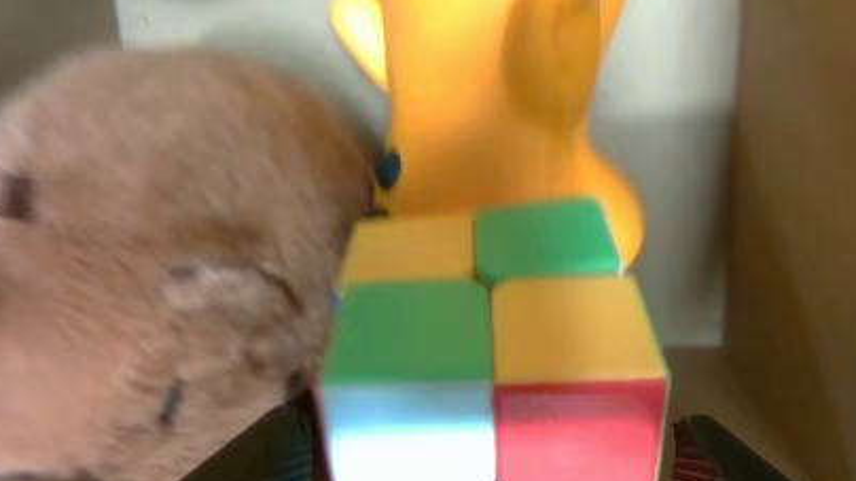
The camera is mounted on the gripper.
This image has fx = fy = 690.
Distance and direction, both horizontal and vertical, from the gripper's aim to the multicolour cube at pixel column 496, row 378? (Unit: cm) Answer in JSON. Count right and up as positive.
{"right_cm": 0.1, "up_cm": 0.9}
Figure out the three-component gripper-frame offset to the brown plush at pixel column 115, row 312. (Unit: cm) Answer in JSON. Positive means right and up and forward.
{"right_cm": -6.2, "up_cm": 0.6, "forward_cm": 2.2}
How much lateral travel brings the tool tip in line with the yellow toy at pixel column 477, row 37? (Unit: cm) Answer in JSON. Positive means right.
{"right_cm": -0.3}
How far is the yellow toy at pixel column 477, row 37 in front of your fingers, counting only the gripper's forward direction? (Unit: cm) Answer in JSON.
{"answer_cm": 6.8}
